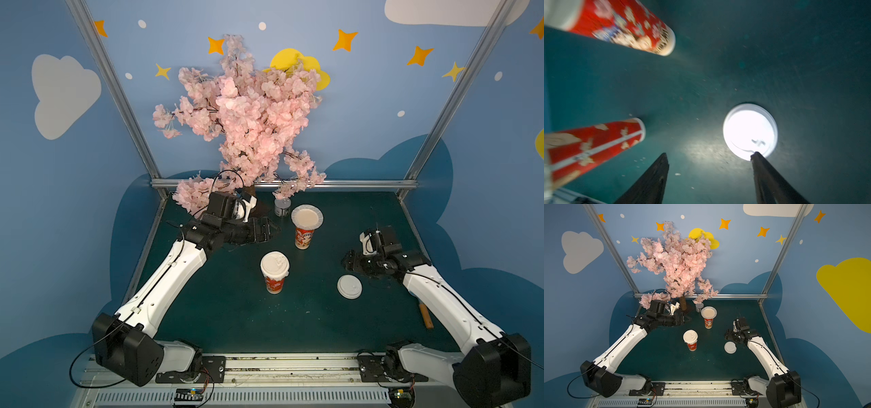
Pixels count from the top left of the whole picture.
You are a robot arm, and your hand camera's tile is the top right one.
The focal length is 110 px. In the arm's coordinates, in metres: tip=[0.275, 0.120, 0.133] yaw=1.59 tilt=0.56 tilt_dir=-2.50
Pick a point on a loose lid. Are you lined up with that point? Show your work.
Loose lid: at (750, 131)
Going straight down, the gripper lands at: (730, 127)
Gap right in the picture ≈ 0.033 m
Gap up in the picture ≈ -0.004 m
Picture right, in the arm's axes = (cos(yaw), sin(yaw)) = (cos(1.59), sin(1.59)) = (-0.019, 1.000)
Picture up, in the arm's axes = (-sin(yaw), cos(yaw)) = (-1.000, -0.019)
Move = gap right · picture right + gap up · picture up = 0.033 · (-0.019, 1.000) + (-0.004) · (-1.000, -0.019) = (0.003, 0.033) m
New position = tip + move = (0.275, 0.120) + (0.003, 0.033) = (0.278, 0.153) m
Distance to move = √(0.003² + 0.033²) = 0.033 m
Lined up (within 0.02 m)? 0.033 ≥ 0.02, so no
